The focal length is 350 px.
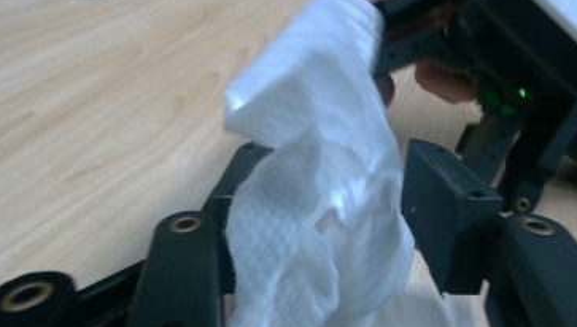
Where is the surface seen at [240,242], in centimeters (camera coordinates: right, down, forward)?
(-1.0, 1.6, 7.2)

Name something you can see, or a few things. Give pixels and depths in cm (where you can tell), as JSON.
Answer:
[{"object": "light wood desk", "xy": [91, 108], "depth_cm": 24.8}, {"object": "crumpled white tissue", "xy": [321, 180]}, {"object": "small green light", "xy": [520, 91], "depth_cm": 12.8}]

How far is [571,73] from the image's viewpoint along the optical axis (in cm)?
11.8

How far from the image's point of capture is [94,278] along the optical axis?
182 millimetres

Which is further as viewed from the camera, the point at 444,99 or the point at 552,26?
the point at 444,99

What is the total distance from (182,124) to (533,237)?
23.4 cm

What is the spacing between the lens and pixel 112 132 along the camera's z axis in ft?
0.785

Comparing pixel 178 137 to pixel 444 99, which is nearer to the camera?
pixel 444 99

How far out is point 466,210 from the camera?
0.069 metres

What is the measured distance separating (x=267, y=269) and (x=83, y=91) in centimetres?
24.5

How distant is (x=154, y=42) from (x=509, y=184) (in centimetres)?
29.2

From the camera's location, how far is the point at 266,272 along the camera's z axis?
0.240 ft

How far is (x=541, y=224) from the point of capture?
0.065 meters

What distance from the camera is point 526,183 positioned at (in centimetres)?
13.4

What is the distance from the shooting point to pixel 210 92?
28.2 cm

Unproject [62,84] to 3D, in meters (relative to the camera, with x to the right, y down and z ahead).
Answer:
(-0.163, -0.057, 0.256)

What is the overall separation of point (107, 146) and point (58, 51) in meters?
0.107

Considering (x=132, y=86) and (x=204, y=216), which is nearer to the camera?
(x=204, y=216)
